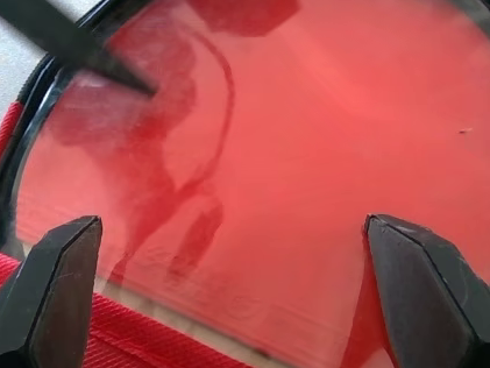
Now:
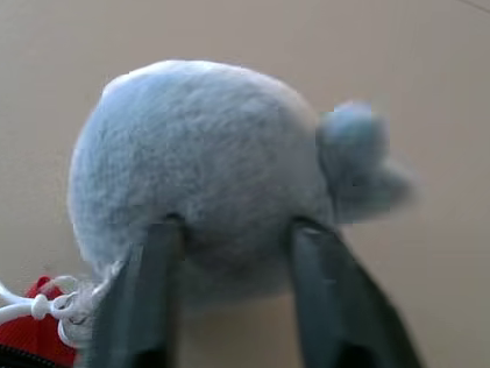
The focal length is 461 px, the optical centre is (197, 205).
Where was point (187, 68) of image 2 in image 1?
out of view
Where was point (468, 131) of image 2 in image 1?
out of view
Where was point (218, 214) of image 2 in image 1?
out of view
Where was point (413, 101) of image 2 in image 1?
out of view
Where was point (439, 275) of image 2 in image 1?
out of view
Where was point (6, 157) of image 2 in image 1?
out of view
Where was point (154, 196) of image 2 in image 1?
out of view
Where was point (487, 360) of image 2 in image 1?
out of view
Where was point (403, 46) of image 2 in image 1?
out of view
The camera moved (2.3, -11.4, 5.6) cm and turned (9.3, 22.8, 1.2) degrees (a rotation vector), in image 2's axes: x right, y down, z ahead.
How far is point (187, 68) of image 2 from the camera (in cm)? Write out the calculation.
In image 1: out of view, so can't triangulate
Depth by eye ≈ 11.1 cm
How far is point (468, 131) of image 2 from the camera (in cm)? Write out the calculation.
In image 1: out of view, so can't triangulate
Depth by eye ≈ 22.7 cm
